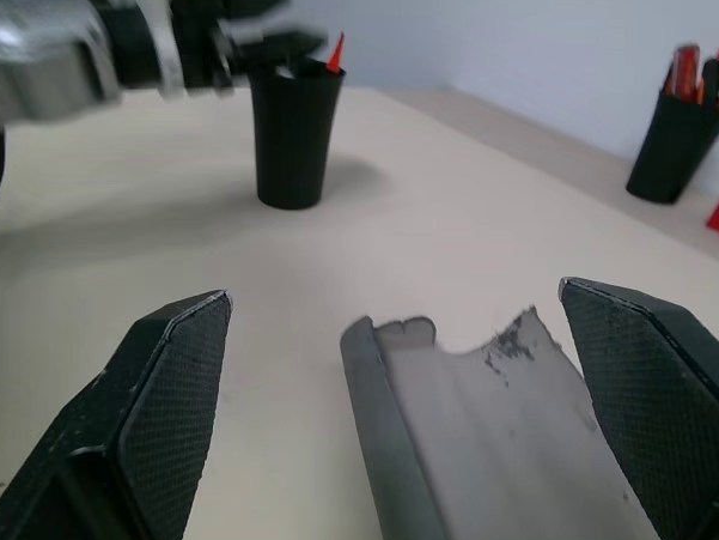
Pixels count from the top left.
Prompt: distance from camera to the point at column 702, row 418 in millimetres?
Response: approx. 61 millimetres

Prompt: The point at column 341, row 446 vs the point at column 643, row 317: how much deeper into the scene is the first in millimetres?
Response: approx. 158 millimetres

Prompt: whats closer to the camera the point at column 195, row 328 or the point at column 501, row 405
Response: the point at column 195, row 328

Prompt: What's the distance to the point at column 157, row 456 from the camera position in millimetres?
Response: approx. 64 millimetres

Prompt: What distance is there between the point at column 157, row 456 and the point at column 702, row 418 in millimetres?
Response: approx. 72 millimetres

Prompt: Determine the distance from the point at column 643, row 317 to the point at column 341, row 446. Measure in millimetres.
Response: approx. 184 millimetres

